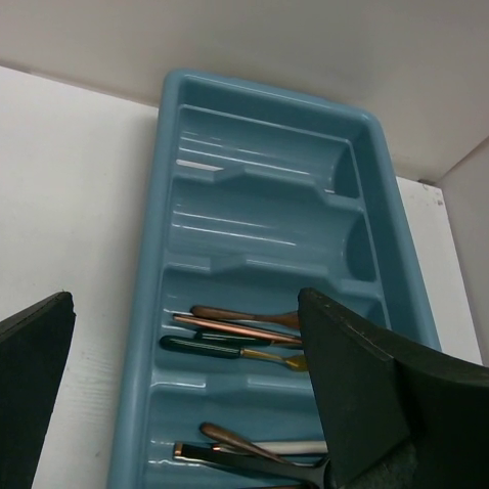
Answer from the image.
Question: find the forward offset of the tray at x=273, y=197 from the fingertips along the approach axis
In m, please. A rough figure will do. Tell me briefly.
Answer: Approximately 0.28 metres.

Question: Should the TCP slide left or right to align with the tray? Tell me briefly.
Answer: The answer is right.

